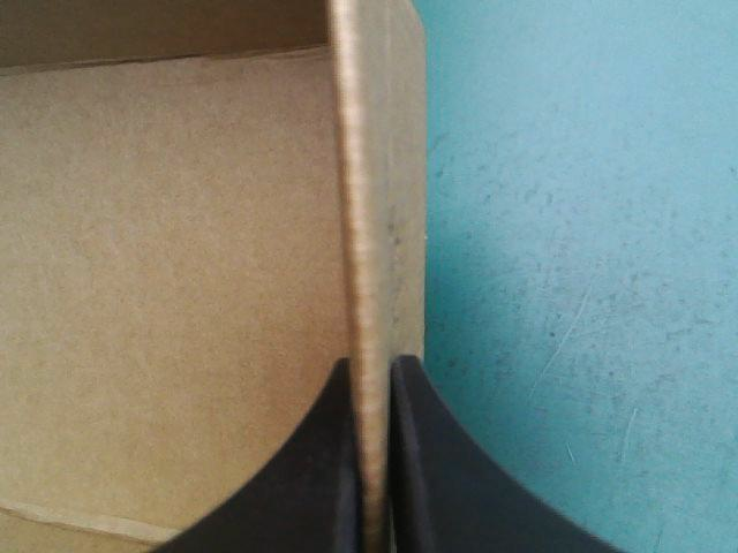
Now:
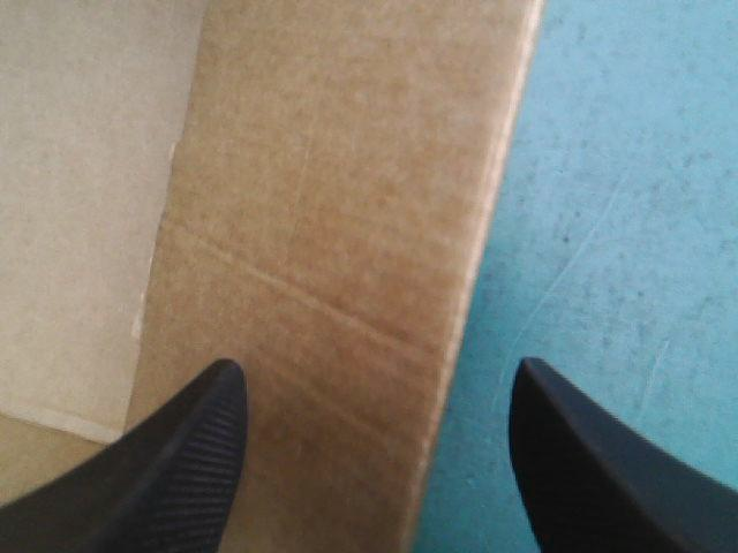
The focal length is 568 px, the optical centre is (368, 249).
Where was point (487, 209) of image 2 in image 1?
moved
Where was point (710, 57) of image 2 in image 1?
[640, 208]
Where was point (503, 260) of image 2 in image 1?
[509, 350]
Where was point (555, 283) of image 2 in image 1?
[547, 366]
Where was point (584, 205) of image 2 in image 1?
[563, 310]
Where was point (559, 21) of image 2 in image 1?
[535, 191]
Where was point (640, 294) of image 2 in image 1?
[611, 373]
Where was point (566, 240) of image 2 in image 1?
[552, 334]
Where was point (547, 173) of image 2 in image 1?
[535, 288]
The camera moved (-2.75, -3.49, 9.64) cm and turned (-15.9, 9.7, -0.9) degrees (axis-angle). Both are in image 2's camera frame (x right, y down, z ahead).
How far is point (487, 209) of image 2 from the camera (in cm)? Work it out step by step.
In image 1: it moved, so can't triangulate
Depth by eye: about 9.2 cm
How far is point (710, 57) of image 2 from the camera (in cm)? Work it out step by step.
In image 1: (640, 208)
Lens distortion: small
Without the rotation = (640, 208) rotated by (15.9, -9.7, 0.9) degrees = (543, 54)
Parallax in x = 543 - 710 = -167 px
Pixels from centre = 543 - 368 = 175 px
Depth = (focal length * move right - pixels from centre * move ahead) / parallax = (568 * (-2.75) - 175 * 9.64) / (-167) = (-1562 - 1687) / (-167) = -3249 / (-167) = 19.5 cm
